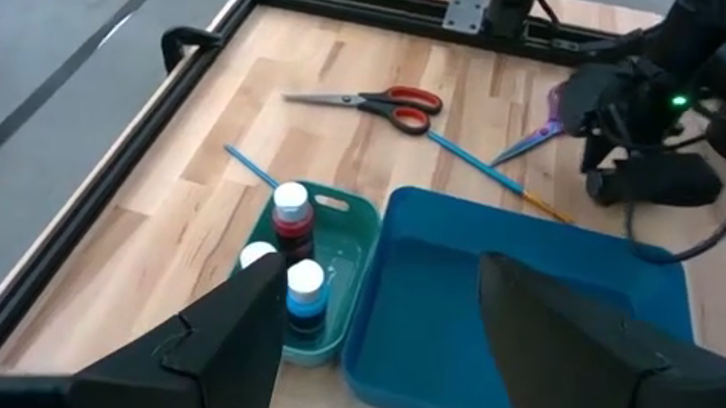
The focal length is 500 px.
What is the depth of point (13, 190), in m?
1.592
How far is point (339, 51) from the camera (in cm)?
68.7
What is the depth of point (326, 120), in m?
0.603
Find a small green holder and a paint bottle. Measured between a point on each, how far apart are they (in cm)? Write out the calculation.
Small green holder: pixel (346, 216), depth ≈ 47.9 cm
Paint bottle: pixel (293, 216), depth ≈ 40.5 cm
Offset across the image ≈ 4.5 cm
Depth offset = 47.9 - 40.5 = 7.4 cm
Distance = √(offset across the image² + depth offset²) = √(4.5² + 7.4²) = 8.7 cm
